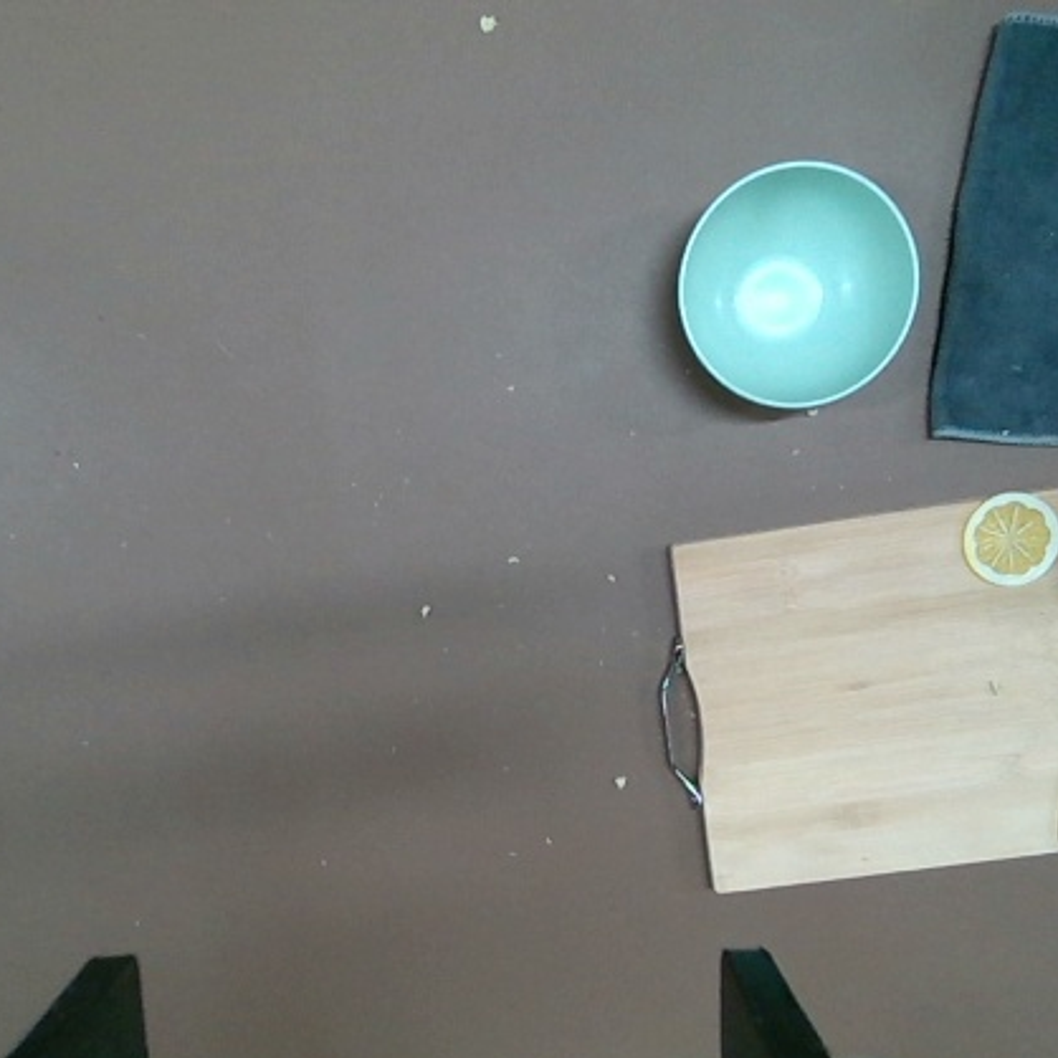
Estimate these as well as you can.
**Would the cutting board at (884,694) sit on the left once the photo is rotated through 180 degrees?**
yes

**Which thirds line could the pale green bowl at (801,272) reach without crossing the centre of the frame: right or left?**
right

